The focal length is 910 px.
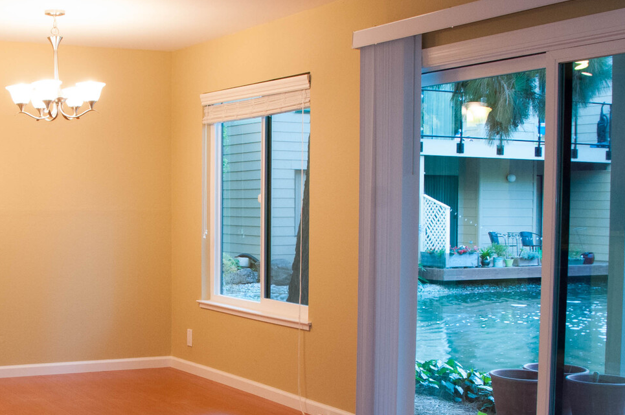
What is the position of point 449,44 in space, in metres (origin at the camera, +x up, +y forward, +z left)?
(0.82, 4.83, -0.68)

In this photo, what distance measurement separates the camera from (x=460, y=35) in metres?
4.77

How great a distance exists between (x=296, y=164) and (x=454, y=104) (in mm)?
1511

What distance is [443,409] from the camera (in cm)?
495

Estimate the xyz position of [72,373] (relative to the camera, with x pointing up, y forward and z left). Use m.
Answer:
(-1.30, 6.94, 1.88)

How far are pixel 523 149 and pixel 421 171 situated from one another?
0.66 meters

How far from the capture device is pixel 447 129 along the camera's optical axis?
195 inches

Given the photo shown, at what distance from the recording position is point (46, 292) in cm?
686

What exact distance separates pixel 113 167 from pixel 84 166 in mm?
235

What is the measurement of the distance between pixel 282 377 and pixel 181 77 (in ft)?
8.70

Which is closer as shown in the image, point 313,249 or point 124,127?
point 313,249

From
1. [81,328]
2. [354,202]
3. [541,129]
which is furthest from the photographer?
[81,328]

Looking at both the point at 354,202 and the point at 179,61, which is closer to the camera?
the point at 354,202

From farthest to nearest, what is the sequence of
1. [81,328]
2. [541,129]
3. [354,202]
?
[81,328] → [354,202] → [541,129]

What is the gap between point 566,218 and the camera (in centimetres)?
424

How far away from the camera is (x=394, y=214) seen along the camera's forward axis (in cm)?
497

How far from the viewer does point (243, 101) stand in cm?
652

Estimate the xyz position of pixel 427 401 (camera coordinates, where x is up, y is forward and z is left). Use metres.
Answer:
(-1.07, 5.07, -0.62)

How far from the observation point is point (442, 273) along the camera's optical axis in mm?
4953

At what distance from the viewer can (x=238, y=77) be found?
21.5 feet

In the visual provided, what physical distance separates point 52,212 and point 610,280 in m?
4.34

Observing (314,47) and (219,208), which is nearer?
(314,47)

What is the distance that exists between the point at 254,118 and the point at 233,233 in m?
0.90
